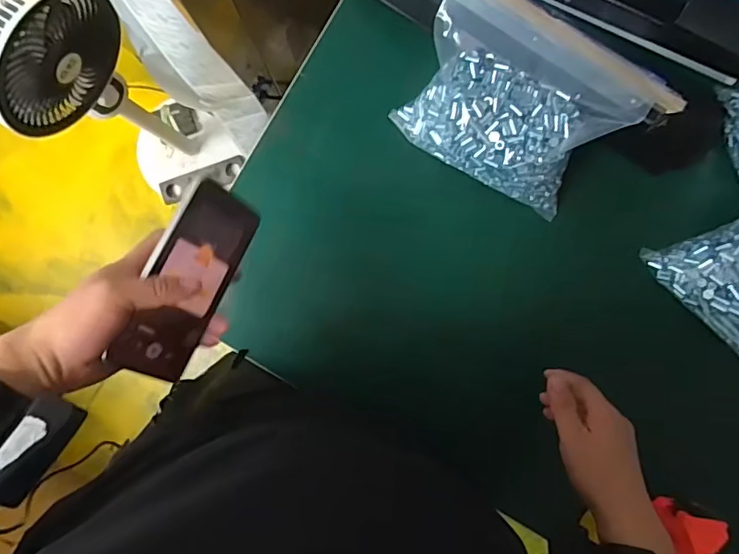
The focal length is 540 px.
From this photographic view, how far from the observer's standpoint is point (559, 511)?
523 mm

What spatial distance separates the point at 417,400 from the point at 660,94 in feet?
1.40

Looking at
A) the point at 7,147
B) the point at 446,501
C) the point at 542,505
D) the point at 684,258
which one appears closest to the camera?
the point at 446,501

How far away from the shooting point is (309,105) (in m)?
0.65

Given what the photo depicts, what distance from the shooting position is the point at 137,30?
655 mm

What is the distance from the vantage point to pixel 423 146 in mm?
618

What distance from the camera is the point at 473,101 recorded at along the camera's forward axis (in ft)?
1.83

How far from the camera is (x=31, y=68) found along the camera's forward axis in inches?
26.30

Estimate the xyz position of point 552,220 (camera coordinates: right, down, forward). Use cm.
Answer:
(21.8, -6.9, 65.0)

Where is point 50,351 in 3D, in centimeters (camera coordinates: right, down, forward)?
(-21.9, 5.1, 36.5)

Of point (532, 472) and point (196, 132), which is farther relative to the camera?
point (196, 132)

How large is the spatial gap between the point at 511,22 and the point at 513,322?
324mm

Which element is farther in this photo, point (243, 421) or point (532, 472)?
point (532, 472)

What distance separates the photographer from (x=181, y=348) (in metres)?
0.44

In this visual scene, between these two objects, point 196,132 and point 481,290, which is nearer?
point 481,290

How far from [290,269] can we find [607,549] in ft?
1.48

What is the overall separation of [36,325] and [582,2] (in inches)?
22.54

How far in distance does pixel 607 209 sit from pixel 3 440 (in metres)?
0.63

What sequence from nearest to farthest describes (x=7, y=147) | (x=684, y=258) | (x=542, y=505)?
1. (x=542, y=505)
2. (x=684, y=258)
3. (x=7, y=147)

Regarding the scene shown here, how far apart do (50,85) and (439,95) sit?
0.52 meters

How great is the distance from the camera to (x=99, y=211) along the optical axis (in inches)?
52.91

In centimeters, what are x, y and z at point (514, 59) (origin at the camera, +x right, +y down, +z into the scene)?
(15.4, -23.1, 57.0)

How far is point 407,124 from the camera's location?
63.1 centimetres
